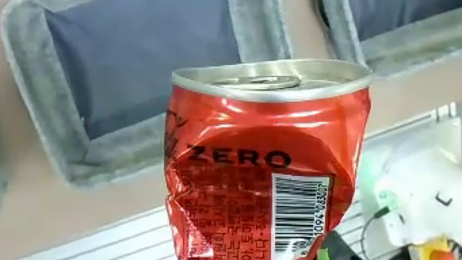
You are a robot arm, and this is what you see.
**Question:** how wide the white barcode label is?
**Answer:** The breadth of the white barcode label is about 0.5 inches.

